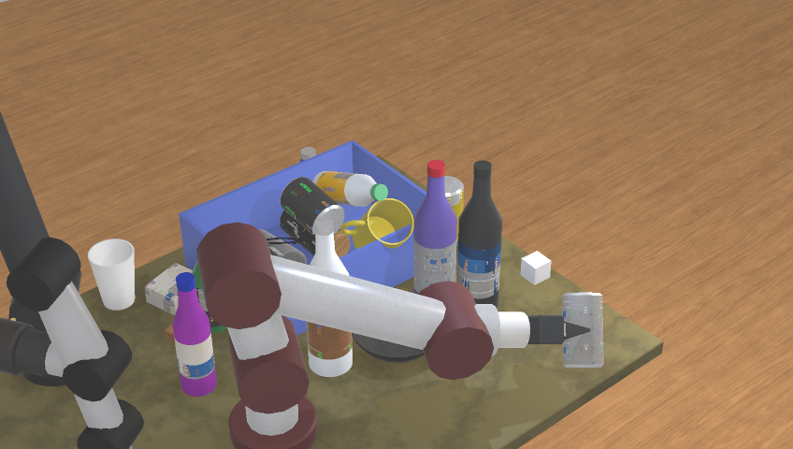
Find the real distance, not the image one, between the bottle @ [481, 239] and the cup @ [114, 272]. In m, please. It's about 0.65 m.
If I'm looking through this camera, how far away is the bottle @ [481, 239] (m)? That's 2.27 m.
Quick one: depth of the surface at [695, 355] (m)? Close to 3.39 m.
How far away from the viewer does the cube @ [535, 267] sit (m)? Roughly 2.42 m.
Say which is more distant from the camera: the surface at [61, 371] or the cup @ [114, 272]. The cup @ [114, 272] is the more distant one.
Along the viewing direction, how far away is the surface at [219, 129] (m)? About 4.28 m.
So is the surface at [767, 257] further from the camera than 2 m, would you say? yes
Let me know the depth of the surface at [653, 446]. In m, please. That's 3.13 m.
